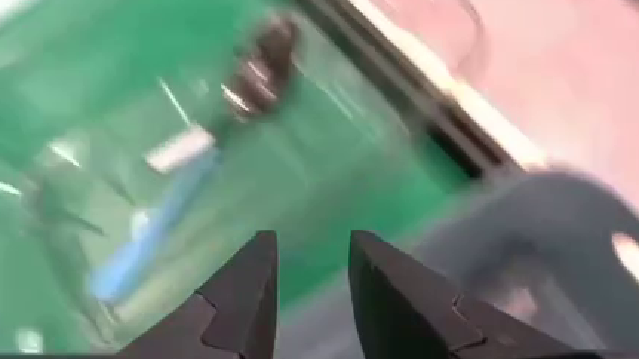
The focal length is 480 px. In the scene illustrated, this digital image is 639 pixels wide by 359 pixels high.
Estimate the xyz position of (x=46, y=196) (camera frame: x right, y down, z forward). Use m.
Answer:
(-0.177, 0.011, 0.298)

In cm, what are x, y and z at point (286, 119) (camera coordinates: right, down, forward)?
(-2.2, -3.9, 31.2)

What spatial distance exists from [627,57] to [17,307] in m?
1.433

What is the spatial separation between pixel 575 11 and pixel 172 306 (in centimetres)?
139.7

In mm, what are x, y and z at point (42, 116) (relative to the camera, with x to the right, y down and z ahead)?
(-193, -44, 318)

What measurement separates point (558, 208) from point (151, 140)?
0.236 m

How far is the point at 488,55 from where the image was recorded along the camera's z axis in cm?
128.0

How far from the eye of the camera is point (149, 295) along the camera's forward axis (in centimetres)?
27.4

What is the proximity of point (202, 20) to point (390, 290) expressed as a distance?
0.309m

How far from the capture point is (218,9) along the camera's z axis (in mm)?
344

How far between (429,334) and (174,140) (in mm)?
269

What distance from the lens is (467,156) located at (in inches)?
11.34

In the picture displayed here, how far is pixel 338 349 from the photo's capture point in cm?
25.8

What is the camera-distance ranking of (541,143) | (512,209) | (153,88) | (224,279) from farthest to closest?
(541,143) > (153,88) > (512,209) > (224,279)

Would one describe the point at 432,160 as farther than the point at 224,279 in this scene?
Yes

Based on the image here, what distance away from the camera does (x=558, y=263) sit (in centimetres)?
24.7

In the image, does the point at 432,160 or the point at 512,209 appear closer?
the point at 512,209

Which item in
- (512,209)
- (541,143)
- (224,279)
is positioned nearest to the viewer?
(224,279)

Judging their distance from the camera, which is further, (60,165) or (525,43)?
(525,43)

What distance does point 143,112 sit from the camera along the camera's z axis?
31.7 cm

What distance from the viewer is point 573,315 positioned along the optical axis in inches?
10.06

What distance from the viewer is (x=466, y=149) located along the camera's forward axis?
0.946 feet
